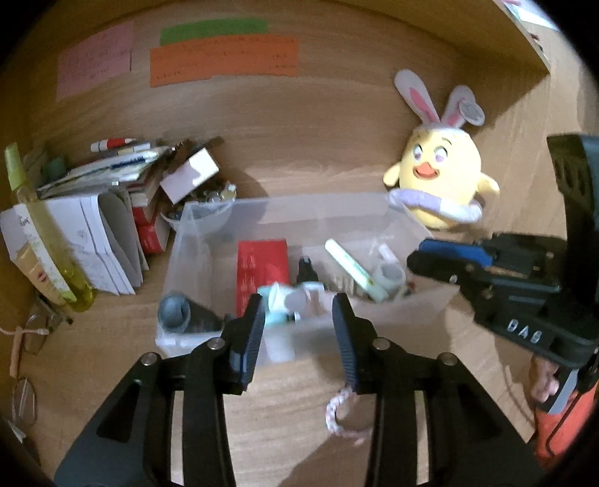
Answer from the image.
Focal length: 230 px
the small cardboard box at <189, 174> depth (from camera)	25 cm
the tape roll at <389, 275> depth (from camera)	25 cm
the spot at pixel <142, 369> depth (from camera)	6 cm
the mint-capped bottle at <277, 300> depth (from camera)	16 cm
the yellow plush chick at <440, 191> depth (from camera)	29 cm
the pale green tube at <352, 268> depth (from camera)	25 cm
